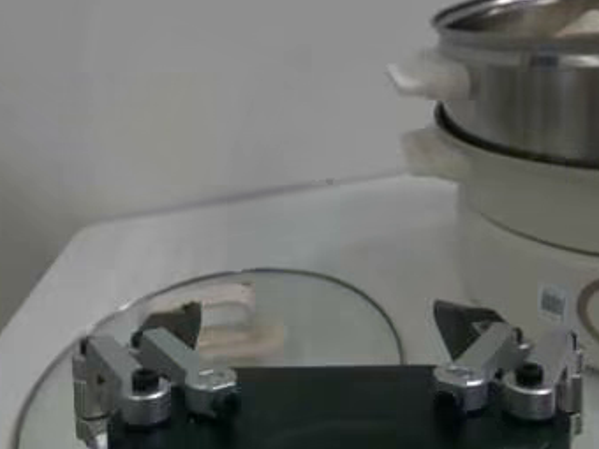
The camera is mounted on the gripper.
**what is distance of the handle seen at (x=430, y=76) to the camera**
0.373 m.

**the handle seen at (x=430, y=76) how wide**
0.057 m.

